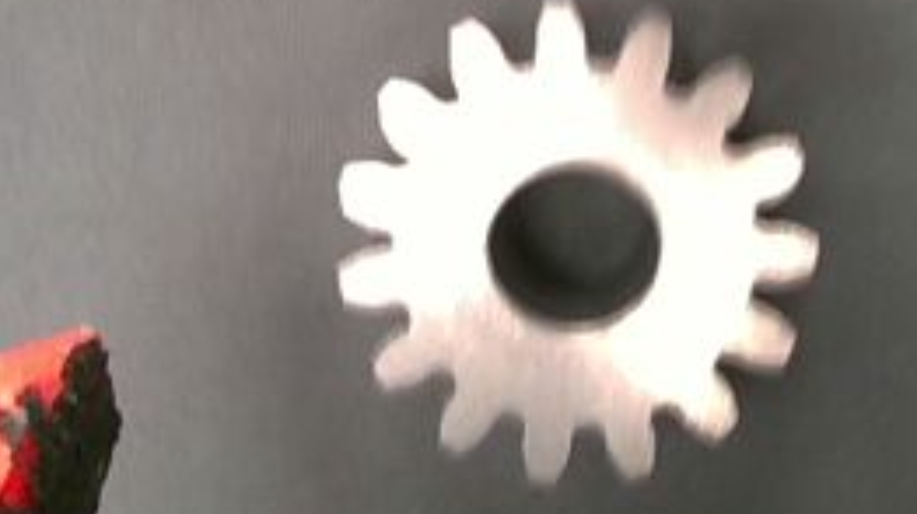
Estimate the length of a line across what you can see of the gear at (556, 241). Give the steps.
Actual size ~ 3.8 cm
Edge pixels: (386, 241), (817, 241)
Apparent size = 817 - 386 = 431 px
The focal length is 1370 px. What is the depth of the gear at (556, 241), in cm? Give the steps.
Depth = focal length * actual size / apparent size = 1370 * 3.8 / 431 = 12.1 cm
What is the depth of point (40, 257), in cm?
15.0
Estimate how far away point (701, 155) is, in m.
0.120
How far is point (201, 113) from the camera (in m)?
0.148
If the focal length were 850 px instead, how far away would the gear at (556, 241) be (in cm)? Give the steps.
Depth = focal length * actual size / apparent size = 850 * 3.8 / 431 = 7.5 cm
